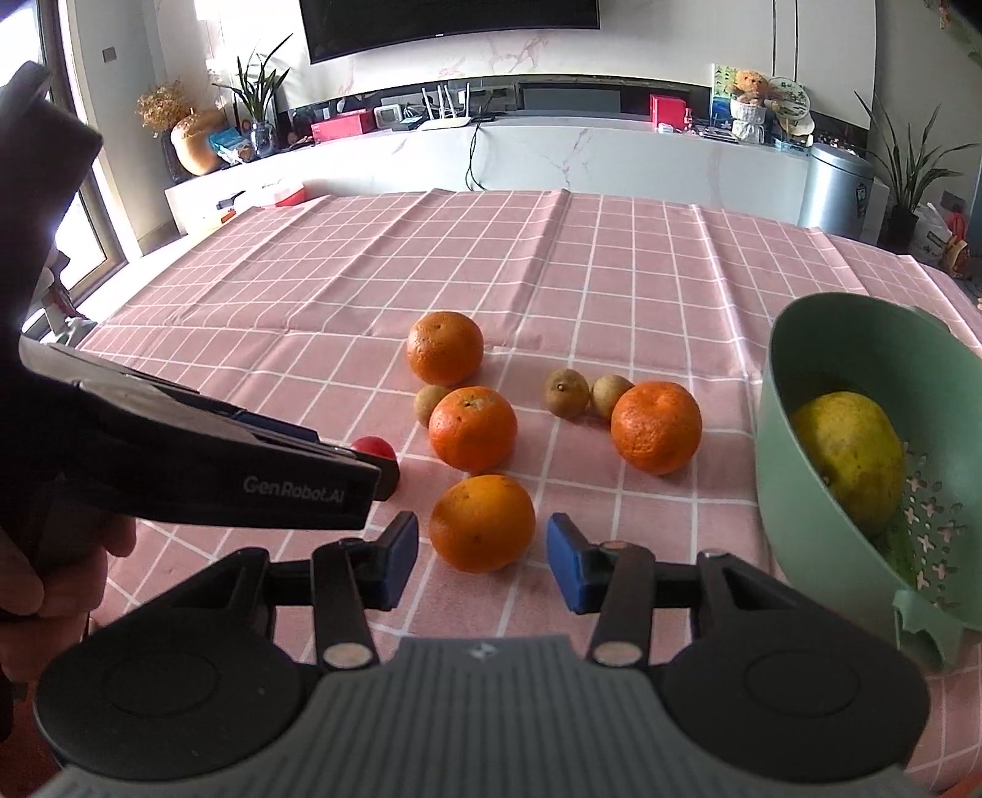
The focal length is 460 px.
camera depth of the green bowl: 12.1 cm
the orange @ (x=482, y=525) width: 4.3 cm
the orange @ (x=482, y=525) distance from viewpoint: 17.0 cm
